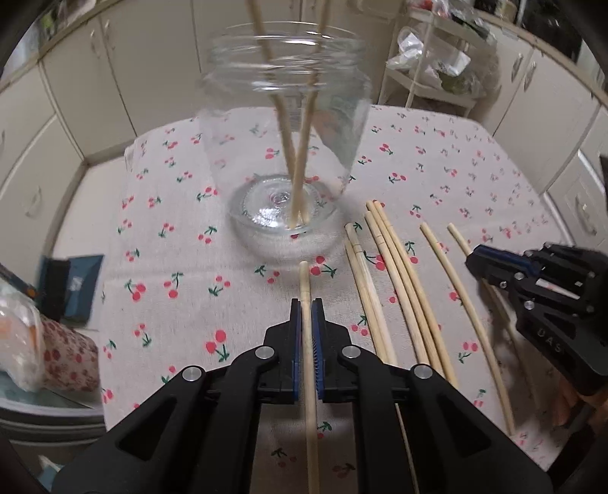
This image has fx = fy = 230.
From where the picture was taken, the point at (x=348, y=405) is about 10.4 cm away.
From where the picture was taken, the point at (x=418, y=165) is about 20.4 cm away.
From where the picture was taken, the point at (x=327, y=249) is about 15.1 cm away.
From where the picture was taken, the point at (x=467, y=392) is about 10.2 cm away.
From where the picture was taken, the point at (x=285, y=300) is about 13.2 cm away.
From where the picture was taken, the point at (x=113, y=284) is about 12.3 cm away.
